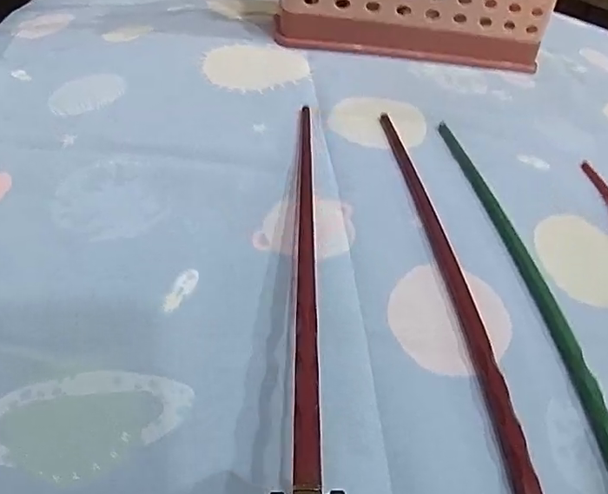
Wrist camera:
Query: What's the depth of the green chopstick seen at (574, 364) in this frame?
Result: Approximately 17.5 cm.
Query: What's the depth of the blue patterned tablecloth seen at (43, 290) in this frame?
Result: Approximately 18.1 cm.
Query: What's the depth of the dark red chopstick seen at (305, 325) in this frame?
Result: Approximately 17.3 cm.
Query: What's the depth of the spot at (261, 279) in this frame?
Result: Approximately 19.1 cm.
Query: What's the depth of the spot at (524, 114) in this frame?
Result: Approximately 30.2 cm.
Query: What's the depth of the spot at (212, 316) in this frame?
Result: Approximately 17.9 cm.
